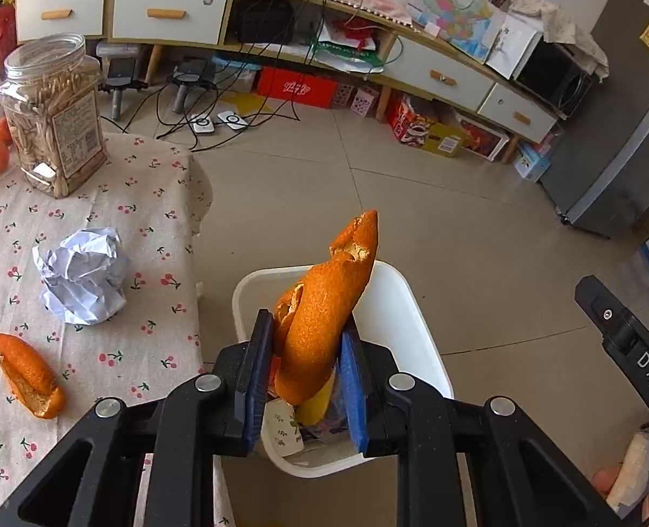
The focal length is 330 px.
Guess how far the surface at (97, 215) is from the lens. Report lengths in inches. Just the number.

10.4

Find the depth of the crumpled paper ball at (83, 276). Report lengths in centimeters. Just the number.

16.6

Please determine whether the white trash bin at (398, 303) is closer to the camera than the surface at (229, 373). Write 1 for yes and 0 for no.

0

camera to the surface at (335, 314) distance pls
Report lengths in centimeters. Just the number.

10.6

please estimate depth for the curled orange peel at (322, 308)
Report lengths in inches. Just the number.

4.2

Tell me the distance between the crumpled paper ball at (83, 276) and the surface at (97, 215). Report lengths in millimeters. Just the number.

132

